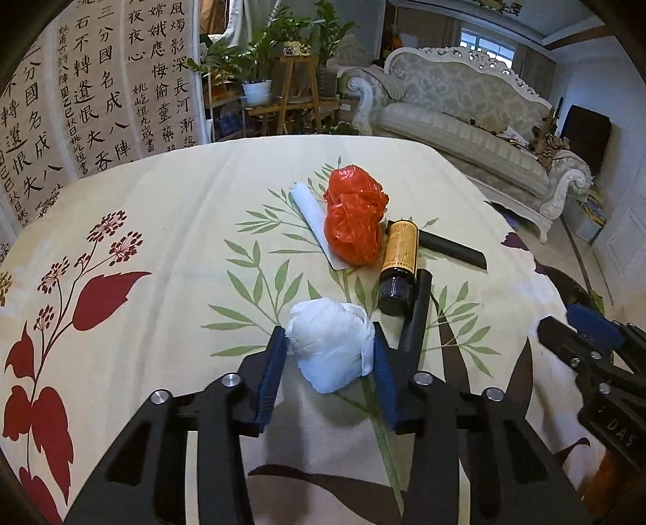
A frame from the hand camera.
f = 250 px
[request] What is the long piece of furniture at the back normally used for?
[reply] It is a sofa, normally used for sitting or lounging on.
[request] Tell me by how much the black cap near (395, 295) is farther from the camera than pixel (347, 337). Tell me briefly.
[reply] Depth difference is 0.032 m.
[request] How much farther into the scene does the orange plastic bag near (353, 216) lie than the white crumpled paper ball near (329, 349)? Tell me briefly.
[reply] About 0.044 m further away.
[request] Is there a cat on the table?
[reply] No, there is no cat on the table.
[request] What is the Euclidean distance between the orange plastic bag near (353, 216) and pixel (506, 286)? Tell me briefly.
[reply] 0.142 m
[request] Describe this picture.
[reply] A gripper holds a crumpled white ball over a table with a leaf-patterned cloth, near a red plastic bundle, a dark bottle and black and white tube-like items, with an ornate sofa and potted plants behind.
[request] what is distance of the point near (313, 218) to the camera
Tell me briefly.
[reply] Looks like 0.187 m.
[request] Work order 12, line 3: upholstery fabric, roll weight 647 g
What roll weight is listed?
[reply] 647 g
